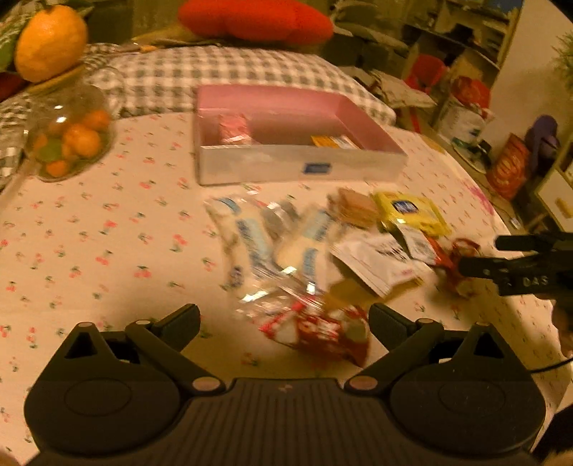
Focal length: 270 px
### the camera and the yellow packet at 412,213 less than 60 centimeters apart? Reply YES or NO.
YES

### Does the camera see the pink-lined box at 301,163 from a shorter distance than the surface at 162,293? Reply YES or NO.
NO

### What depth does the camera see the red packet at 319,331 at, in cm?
16.8 centimeters

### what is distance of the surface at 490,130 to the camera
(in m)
1.218 meters

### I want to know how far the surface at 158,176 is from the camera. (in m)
0.265 meters

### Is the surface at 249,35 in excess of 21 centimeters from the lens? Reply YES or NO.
YES

